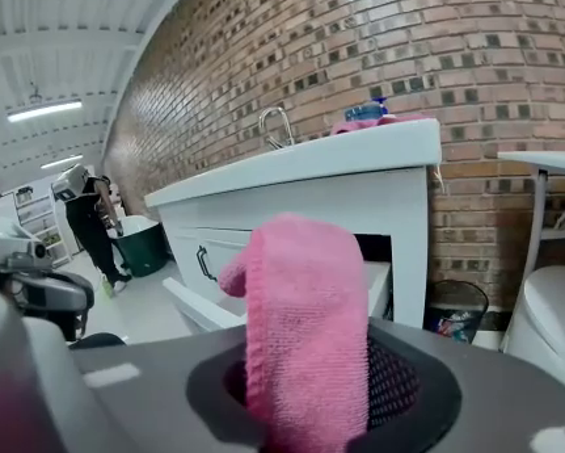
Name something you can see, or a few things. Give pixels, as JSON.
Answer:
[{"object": "cloth", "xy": [299, 319]}]

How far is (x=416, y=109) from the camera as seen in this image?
1.610 feet

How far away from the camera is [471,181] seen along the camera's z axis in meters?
0.452

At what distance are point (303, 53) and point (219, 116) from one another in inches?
25.30

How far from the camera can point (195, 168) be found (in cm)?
147.0

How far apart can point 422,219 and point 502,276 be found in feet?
2.297

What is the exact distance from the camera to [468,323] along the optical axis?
0.494m

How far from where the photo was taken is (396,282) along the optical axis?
0.268 meters

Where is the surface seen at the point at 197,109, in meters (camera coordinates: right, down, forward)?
(-0.619, -0.787, 1.243)

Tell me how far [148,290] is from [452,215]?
253.0 cm

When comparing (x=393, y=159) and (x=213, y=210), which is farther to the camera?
(x=213, y=210)

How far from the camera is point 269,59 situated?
0.772m

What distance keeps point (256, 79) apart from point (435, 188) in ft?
3.114

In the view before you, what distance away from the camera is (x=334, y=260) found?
0.306ft

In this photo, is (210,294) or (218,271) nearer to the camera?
(218,271)

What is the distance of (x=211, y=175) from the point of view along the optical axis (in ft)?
1.362

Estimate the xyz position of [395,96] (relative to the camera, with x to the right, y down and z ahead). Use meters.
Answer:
(0.363, -0.445, 0.519)

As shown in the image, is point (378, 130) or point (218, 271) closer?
point (378, 130)
